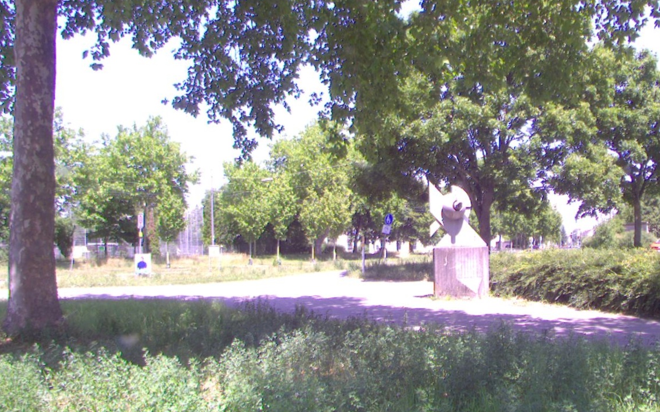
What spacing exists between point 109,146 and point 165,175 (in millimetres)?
6560

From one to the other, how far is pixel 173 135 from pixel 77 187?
1072 centimetres

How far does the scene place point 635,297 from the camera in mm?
10817

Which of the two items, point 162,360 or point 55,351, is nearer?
point 162,360

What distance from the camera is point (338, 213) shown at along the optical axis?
45.1 m

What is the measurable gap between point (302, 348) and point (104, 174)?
56052 millimetres

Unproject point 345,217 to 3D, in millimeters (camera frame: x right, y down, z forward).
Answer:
(1315, 903, 45052)

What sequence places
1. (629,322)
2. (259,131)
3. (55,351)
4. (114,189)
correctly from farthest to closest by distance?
1. (114,189)
2. (259,131)
3. (629,322)
4. (55,351)

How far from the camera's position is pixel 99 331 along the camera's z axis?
30.7 ft

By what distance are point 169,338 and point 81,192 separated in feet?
161

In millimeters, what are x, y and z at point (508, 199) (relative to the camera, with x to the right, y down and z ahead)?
(9622, -375, 29737)

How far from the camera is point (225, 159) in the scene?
65.6 meters

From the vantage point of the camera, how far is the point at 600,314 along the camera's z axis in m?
11.4

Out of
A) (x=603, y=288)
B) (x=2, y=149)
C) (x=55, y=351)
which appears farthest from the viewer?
(x=2, y=149)

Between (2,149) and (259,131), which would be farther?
(2,149)

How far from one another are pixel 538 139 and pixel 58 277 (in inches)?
645

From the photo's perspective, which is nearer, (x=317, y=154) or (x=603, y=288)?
(x=603, y=288)

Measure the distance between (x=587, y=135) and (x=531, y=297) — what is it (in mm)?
9790

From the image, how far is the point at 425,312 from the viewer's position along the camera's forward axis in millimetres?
13001

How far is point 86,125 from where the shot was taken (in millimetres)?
54854

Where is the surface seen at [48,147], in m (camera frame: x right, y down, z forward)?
(-4.10, -0.79, 9.22)

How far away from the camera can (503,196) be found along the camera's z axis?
81.1 ft

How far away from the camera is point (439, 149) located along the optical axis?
76.0 ft
